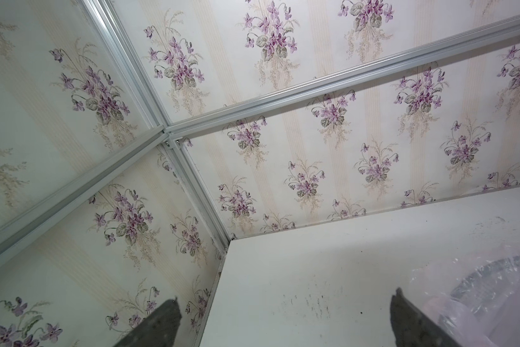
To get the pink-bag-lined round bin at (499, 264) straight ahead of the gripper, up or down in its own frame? The gripper should go down.
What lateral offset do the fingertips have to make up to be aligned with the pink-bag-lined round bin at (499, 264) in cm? Estimate: 18.9 centimetres right.
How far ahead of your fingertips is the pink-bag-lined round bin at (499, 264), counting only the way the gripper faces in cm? Estimated 7.7 centimetres.
